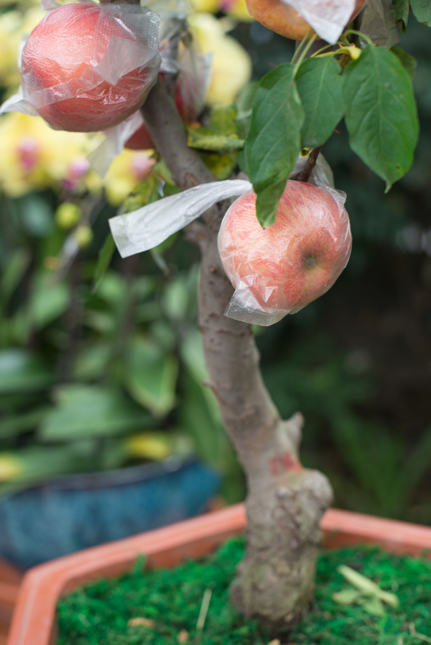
<question>Which would the camera see as farther away: the yellow flower at [222, 60] or the green leaf at [273, 139]?</question>
<answer>the yellow flower</answer>
<question>Tell me how far into the scene point [66, 150] sits, measured from the camera. In cm, please.</question>
<answer>89.9 centimetres</answer>
<question>Hey, which is nearer the camera, the apple wrapped in plastic bag at [253, 248] or point [50, 151]?</question>
<answer>the apple wrapped in plastic bag at [253, 248]</answer>
<question>For this image, determine the depth of the white plastic strip at [169, 215]. In cm, please.</question>
<answer>48.1 centimetres</answer>
<question>Compare the depth of point [169, 23] and point [243, 239]; which is closer to the camera?</question>
<answer>point [243, 239]</answer>
<question>Tell me the distance between point [66, 150] and the yellow flower at [222, 60]. In cm, please.</question>
<answer>21.4 centimetres</answer>
